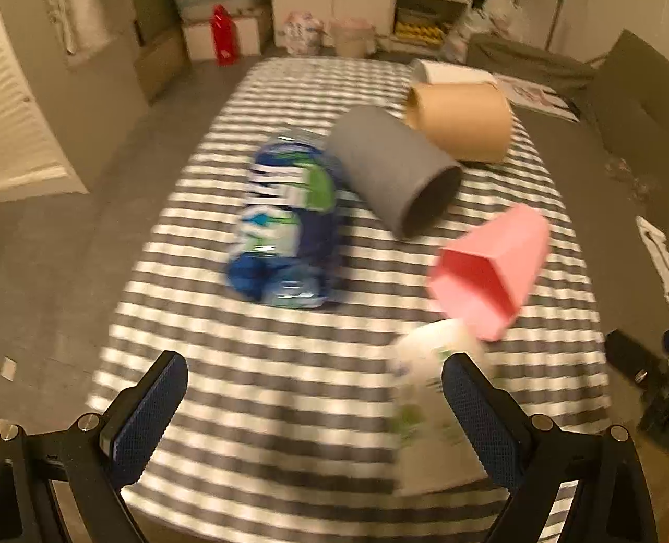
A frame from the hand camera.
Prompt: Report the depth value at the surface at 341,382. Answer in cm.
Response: 18.9 centimetres.

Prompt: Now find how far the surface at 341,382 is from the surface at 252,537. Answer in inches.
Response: 4.4 inches.

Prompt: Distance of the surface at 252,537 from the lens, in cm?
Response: 13.2 centimetres.

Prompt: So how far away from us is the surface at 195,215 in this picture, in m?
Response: 0.252 metres.

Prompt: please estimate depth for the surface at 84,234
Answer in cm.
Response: 85.9 centimetres.

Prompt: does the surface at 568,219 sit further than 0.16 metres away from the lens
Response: Yes.

